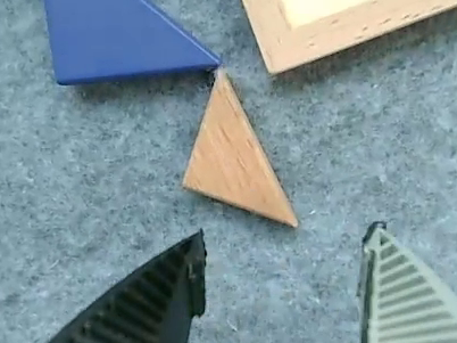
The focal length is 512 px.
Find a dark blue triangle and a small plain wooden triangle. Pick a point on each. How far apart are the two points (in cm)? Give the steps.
Dark blue triangle: pixel (101, 14), depth ≈ 14.1 cm
Small plain wooden triangle: pixel (232, 155), depth ≈ 14.4 cm
Gap across the image ≈ 5.2 cm
Depth gap = 14.4 − 14.1 = 0.3 cm
Distance = √(gap across the image² + depth gap²) = √(5.2² + 0.3²) = 5.2 cm
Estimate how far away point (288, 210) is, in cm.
14.6
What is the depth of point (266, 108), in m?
0.15
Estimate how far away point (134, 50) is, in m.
0.14
